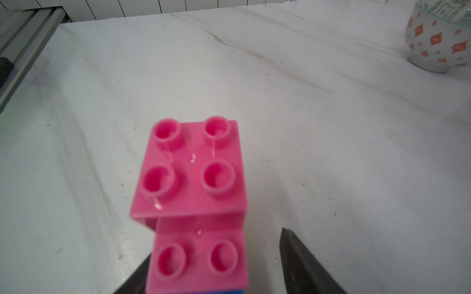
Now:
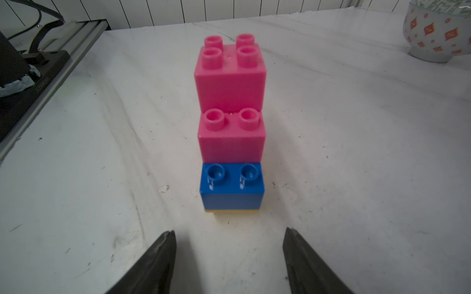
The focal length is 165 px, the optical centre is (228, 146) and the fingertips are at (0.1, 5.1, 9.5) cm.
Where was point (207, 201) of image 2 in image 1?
out of view
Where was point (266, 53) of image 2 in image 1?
[257, 60]
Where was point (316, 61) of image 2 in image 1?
[313, 71]
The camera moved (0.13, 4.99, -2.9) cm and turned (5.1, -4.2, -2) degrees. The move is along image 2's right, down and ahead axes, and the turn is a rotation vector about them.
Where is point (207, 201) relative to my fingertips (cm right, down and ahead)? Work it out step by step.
In image 1: out of view, so can't triangulate
Depth by eye ~ 8.8 cm
Right of the camera ~ -1.1 cm
Down from the camera ~ 2.7 cm
From the fingertips = (right, down, depth) - fingertips = (-1.1, 2.7, 8.8) - (0.1, 5.1, 9.5) = (-1.2, -2.4, -0.7) cm
Between the fingers? no
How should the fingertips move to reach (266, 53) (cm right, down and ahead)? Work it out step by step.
In image 1: (257, 60)
Lens distortion: small, but non-square pixels can throw off triangulation
Depth by eye ~ 27.2 cm
Right of the camera ~ 6.2 cm
Down from the camera ~ -14.3 cm
From the fingertips = (right, down, depth) - fingertips = (6.2, -14.3, 27.2) - (0.1, 5.1, 9.5) = (6.1, -19.4, 17.7) cm
Between the fingers? no
